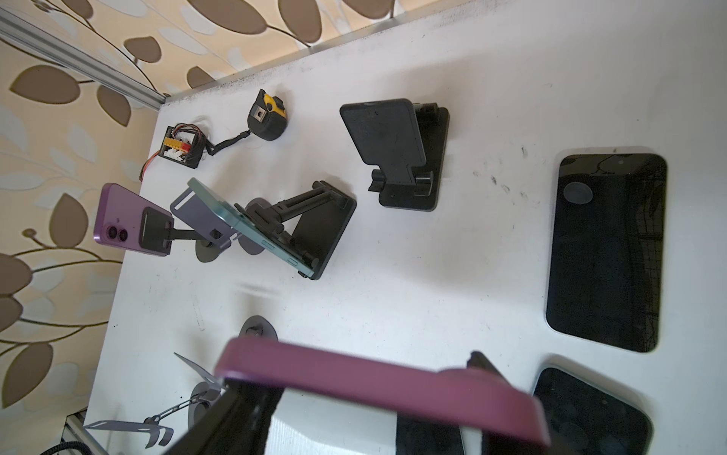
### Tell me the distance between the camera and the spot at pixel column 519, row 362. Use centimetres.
22.6

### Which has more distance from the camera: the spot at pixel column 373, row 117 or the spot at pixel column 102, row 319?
spot at pixel column 102, row 319

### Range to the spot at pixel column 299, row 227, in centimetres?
36.2

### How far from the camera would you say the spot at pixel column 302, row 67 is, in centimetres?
42.9

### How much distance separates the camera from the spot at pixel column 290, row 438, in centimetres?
31.6

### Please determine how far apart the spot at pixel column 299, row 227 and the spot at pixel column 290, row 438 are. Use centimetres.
24.8

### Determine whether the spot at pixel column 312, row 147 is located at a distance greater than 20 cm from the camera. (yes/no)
Yes

